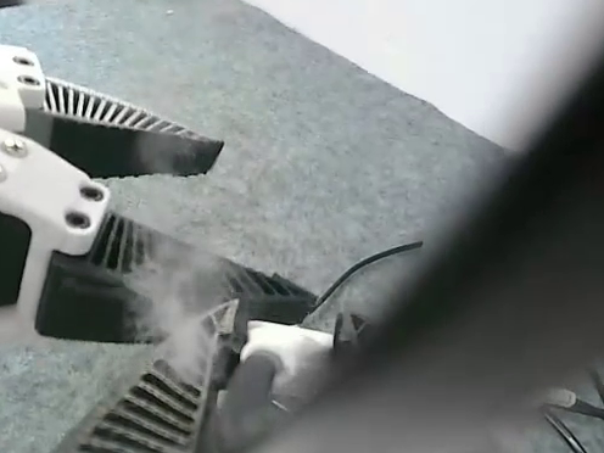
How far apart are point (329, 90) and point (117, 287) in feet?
1.359

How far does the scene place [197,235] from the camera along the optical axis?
1.166 feet

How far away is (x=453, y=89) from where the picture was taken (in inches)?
20.71

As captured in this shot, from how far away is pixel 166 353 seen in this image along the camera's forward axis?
0.102m

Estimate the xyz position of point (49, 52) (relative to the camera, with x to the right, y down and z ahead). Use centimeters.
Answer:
(-21.9, -15.1, 48.4)

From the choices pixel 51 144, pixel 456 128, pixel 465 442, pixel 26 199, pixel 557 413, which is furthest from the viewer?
pixel 456 128

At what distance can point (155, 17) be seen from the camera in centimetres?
55.8

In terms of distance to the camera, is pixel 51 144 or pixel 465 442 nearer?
pixel 465 442

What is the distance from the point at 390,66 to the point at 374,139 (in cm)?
14.1

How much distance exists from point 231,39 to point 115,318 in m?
0.471

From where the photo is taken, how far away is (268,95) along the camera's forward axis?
0.486 metres

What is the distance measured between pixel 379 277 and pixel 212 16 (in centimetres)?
36.9

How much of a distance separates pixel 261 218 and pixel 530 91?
27.2 cm

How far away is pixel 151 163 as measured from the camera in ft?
0.580

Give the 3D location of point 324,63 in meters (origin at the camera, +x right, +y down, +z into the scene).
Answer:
(0.022, -0.162, 0.541)

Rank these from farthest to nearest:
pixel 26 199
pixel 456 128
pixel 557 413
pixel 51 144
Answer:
pixel 456 128, pixel 557 413, pixel 51 144, pixel 26 199

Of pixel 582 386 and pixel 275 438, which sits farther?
pixel 582 386

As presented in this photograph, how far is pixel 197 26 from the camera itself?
1.831 feet

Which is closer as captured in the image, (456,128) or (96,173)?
(96,173)

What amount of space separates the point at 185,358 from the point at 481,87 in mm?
469

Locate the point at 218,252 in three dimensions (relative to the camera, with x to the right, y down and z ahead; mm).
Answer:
(-52, 16, 347)

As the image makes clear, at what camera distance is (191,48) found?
1.725ft

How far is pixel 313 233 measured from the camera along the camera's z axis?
1.221ft
